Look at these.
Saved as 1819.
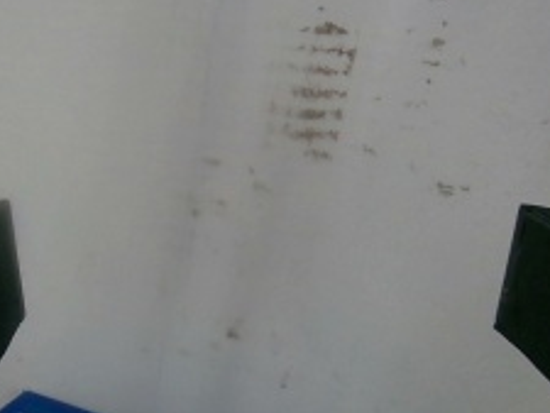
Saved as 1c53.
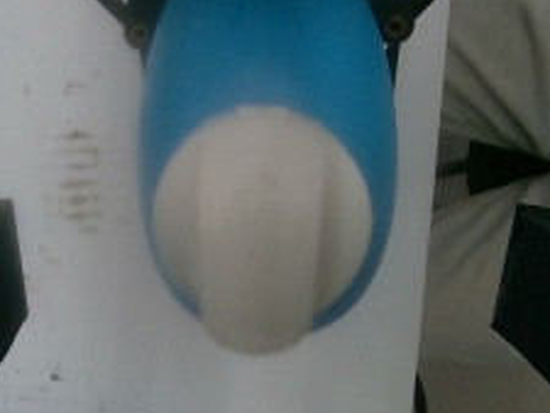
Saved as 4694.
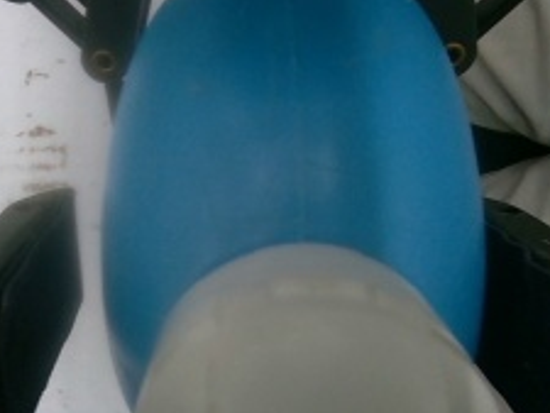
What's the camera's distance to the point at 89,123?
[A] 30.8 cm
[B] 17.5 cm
[A] 30.8 cm
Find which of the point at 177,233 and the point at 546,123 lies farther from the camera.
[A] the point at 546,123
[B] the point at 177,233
[A] the point at 546,123
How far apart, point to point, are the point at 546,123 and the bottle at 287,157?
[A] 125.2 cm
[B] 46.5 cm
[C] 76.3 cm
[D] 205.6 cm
[B] 46.5 cm
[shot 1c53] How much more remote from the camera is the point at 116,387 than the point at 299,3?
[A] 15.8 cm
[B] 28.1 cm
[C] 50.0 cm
[B] 28.1 cm
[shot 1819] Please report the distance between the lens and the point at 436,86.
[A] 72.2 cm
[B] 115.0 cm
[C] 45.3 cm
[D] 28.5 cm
[D] 28.5 cm
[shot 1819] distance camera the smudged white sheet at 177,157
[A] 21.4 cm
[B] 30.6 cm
[B] 30.6 cm
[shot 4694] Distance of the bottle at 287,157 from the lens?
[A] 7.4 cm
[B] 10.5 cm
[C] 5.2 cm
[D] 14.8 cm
[A] 7.4 cm
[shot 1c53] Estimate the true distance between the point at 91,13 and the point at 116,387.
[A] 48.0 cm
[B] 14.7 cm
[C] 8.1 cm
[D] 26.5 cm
[D] 26.5 cm
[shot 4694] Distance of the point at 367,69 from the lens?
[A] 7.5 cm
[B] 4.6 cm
[A] 7.5 cm
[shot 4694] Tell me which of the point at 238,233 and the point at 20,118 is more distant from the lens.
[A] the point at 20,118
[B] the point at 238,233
[A] the point at 20,118
